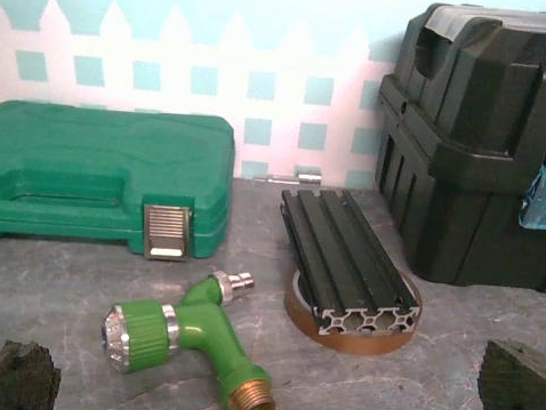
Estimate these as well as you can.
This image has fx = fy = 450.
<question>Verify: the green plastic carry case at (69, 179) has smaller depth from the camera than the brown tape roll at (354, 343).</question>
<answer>no</answer>
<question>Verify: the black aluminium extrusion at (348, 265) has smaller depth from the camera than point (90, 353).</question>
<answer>no</answer>
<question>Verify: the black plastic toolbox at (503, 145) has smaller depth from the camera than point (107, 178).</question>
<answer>yes</answer>
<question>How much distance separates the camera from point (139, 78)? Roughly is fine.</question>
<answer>19 in</answer>
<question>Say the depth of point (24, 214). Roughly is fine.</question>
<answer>13 in</answer>
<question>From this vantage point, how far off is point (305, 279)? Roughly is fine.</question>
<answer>12 in</answer>
